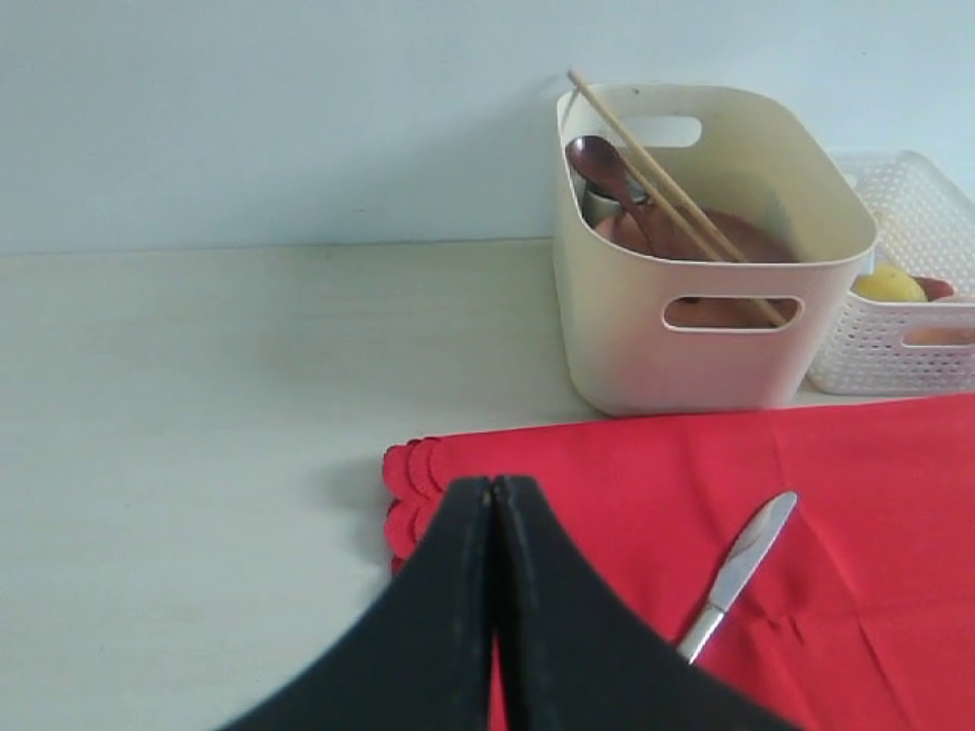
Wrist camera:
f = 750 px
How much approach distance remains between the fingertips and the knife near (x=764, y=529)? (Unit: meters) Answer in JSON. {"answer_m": 0.265}
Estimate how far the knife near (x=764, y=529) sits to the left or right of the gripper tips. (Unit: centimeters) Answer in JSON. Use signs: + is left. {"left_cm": -15.9}
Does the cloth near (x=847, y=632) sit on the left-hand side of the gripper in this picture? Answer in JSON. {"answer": false}
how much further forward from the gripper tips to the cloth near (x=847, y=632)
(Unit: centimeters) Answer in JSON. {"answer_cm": 21.0}
